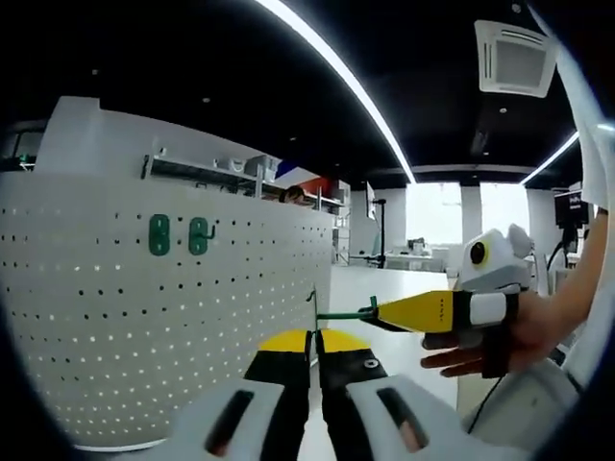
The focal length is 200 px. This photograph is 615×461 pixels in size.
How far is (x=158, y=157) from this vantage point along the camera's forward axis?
152.9 centimetres

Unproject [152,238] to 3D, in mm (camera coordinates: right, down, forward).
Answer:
(-167, 4, 168)

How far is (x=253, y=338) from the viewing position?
28.5 cm

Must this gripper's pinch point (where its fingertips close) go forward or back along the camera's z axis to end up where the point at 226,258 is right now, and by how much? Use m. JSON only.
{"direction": "forward", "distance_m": 0.126}

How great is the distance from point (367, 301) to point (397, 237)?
4.745 meters

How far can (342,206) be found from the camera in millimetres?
4743

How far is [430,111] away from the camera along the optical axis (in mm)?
2282

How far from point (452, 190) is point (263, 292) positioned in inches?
233.62

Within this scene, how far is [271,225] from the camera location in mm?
317

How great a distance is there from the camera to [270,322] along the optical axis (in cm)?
31.7

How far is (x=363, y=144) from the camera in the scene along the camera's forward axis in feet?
11.858

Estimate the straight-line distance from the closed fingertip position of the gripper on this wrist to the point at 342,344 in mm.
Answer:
44

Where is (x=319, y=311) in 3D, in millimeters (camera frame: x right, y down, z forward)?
(21, 177, 443)

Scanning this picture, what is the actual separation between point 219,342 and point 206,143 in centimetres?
305.2

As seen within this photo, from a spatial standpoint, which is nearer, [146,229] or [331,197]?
[146,229]

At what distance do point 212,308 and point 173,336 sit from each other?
2.67 inches

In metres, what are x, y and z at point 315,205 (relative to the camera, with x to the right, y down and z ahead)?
(0.102, -0.583, 3.999)

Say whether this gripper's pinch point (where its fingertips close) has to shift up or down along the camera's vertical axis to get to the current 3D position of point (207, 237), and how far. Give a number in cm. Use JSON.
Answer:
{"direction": "up", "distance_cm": 4.7}

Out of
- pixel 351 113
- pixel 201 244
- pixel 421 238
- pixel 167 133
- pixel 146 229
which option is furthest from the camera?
pixel 421 238

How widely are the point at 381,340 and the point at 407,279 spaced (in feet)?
3.232

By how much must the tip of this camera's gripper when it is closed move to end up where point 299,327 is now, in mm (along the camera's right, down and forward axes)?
(-20, 141, 261)

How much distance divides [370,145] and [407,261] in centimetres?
233.9

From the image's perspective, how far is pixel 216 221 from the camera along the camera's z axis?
0.775 feet

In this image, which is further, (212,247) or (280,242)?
(280,242)

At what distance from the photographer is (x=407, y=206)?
16.880 feet

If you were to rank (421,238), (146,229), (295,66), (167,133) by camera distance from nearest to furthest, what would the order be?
1. (146,229)
2. (295,66)
3. (167,133)
4. (421,238)

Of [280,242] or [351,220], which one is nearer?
[280,242]
